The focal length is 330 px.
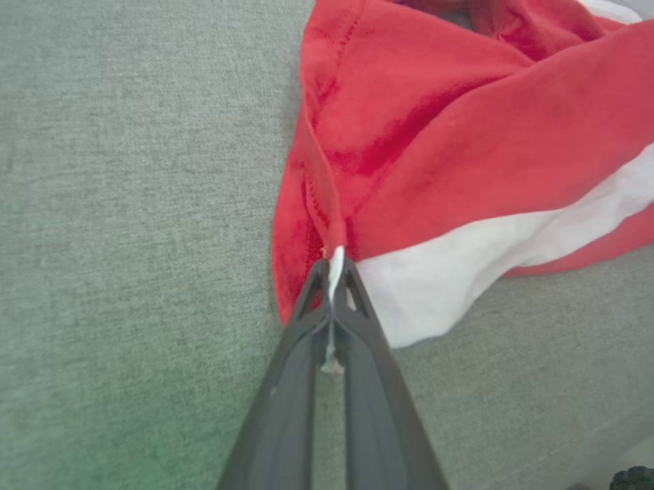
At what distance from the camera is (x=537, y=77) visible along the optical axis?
149 mm

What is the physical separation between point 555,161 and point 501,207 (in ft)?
0.135

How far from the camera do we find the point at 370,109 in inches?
5.57

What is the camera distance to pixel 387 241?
122 millimetres

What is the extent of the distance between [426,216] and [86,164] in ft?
0.398

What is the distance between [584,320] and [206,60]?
7.81 inches

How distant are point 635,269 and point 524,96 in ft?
0.330

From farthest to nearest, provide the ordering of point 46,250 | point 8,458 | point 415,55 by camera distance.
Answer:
point 415,55
point 46,250
point 8,458

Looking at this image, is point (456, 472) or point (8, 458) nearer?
point (8, 458)

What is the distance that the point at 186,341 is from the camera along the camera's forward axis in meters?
0.097

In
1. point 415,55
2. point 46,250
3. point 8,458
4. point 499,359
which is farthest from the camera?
point 415,55

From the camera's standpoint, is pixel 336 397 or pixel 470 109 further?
pixel 470 109

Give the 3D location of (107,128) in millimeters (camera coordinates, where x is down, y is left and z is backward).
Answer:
(-42, 79, -119)

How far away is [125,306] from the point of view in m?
0.096

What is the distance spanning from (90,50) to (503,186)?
0.178m

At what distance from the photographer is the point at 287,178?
12.5 centimetres

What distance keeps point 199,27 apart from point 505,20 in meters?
0.171

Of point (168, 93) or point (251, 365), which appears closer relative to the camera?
point (251, 365)

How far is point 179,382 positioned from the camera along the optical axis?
0.092 metres

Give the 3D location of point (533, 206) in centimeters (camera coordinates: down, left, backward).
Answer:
(-1.6, -8.4, -13.3)

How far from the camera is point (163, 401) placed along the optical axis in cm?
9.0

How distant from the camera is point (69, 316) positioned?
9.2 cm

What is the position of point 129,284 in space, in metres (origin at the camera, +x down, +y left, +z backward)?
(0.012, 0.060, -0.099)
